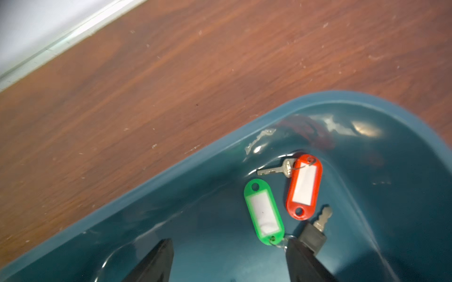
To line the gripper up with the red oblong tag at x=306, y=172 in its own frame, it must move 21 mm up.
Projected onto the approach axis, the distance from the fingertips to the green tag at x=267, y=222 comes to 20 mm.
The left/right displacement of the green tag at x=267, y=222 relative to the tool tip is 30 mm right.
The red oblong tag at x=306, y=172 sits 119 mm from the camera.
To center on the red oblong tag at x=306, y=172, the arm must translate right.
